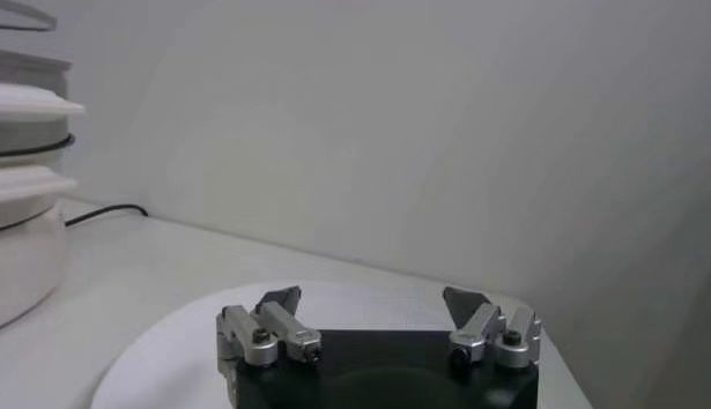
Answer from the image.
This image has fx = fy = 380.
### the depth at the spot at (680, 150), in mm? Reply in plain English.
The spot at (680, 150) appears at a camera distance of 464 millimetres.

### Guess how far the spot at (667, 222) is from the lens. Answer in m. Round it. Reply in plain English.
In this image, the depth of the spot at (667, 222) is roughly 0.49 metres.

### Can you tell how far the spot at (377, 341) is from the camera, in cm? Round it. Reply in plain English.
The range from the camera to the spot at (377, 341) is 16 centimetres.

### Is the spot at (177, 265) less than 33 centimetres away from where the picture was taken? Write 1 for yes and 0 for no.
0

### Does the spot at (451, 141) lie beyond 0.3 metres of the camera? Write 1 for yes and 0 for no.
1

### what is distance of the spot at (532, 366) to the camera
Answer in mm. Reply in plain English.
The distance between the lens and the spot at (532, 366) is 145 millimetres.

